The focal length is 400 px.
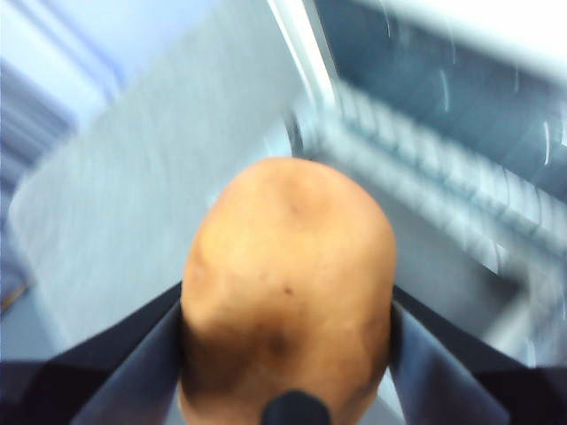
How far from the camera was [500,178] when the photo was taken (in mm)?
290

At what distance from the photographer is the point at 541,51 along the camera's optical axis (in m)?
0.169

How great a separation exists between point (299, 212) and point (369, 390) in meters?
0.048

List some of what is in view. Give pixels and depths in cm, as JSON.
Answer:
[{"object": "potato", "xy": [289, 274], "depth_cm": 8.6}]

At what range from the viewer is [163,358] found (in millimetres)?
100

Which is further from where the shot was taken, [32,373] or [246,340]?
[246,340]

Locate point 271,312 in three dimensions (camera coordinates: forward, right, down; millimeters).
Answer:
(86, -4, 22)

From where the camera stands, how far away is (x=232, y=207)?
0.313ft

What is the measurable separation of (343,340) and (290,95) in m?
0.419

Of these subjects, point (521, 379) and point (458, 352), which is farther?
point (458, 352)

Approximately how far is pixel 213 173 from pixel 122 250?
0.446 feet

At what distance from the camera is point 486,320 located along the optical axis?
31.7 centimetres

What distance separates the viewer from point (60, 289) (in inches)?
18.41

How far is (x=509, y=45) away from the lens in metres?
0.179

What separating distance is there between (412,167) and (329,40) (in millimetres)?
134

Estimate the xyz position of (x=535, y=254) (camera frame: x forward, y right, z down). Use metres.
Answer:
(0.325, 0.198, 0.035)

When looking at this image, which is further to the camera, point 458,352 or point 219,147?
point 219,147

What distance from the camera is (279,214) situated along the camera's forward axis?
91 mm
